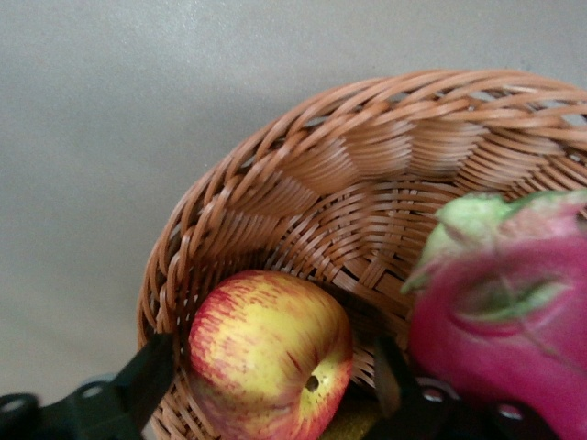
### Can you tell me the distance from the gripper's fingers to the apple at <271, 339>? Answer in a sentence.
The apple at <271, 339> is located 43 millimetres from the end effector's fingertips.

